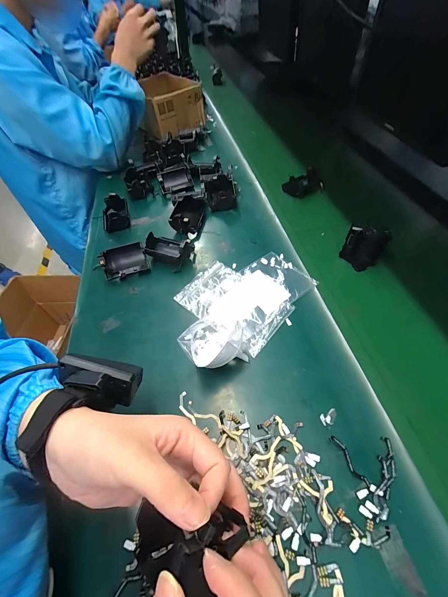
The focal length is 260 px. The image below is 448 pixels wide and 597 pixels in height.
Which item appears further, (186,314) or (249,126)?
(249,126)

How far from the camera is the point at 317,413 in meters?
0.289

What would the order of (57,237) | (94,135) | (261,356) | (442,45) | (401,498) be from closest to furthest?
(401,498) → (261,356) → (442,45) → (94,135) → (57,237)

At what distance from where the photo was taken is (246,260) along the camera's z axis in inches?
16.95

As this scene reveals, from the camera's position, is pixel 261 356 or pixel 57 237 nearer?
pixel 261 356

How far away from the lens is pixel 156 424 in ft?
0.626

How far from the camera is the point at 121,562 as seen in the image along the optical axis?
0.742 feet

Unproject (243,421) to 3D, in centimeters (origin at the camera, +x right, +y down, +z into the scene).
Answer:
(2.2, 13.4, 28.9)

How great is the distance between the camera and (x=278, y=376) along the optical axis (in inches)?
12.46

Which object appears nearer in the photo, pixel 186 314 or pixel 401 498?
pixel 401 498

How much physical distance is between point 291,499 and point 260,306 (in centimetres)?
21.7

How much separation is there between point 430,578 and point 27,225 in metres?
2.966

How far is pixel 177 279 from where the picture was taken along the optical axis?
42.7cm

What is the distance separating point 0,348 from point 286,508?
0.305 meters

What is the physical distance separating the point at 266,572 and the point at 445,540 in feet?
0.619

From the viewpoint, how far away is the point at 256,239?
0.468 meters

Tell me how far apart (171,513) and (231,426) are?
0.145 meters

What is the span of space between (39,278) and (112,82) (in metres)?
0.769

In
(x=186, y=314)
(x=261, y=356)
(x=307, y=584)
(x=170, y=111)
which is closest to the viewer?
(x=307, y=584)

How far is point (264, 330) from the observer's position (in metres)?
0.351

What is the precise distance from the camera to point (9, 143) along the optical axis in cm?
64.4

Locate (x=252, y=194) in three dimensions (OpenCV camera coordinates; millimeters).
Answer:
(60, -219, 554)

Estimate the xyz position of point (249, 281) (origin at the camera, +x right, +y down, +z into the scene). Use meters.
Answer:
(0.039, -0.026, 0.404)
